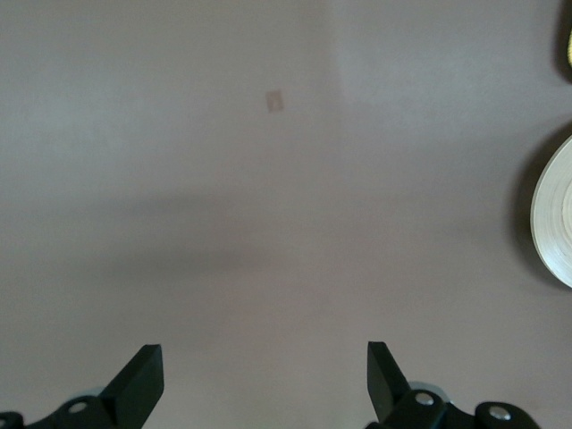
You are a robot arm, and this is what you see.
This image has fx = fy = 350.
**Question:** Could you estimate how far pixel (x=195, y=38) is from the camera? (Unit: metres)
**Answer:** 0.502 metres

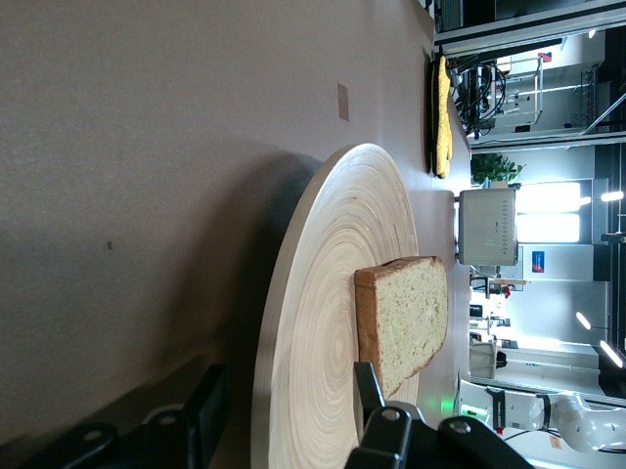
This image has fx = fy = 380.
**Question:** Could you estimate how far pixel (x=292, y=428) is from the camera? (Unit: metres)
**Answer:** 0.206 metres

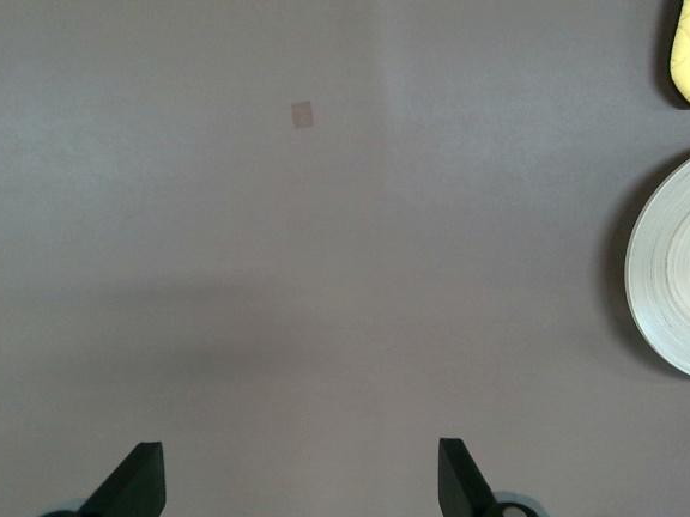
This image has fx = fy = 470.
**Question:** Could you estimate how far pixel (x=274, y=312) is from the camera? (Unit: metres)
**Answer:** 0.589 metres

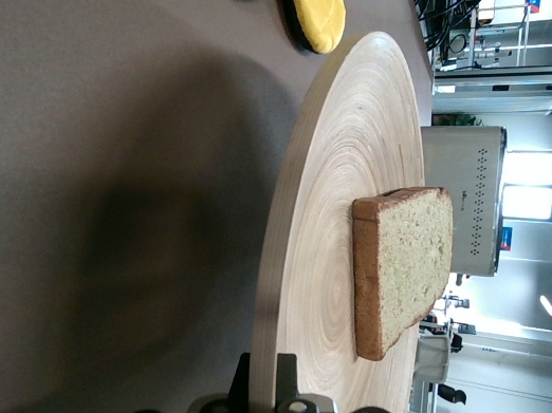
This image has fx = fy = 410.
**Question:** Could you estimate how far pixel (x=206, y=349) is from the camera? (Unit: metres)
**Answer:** 0.211 metres

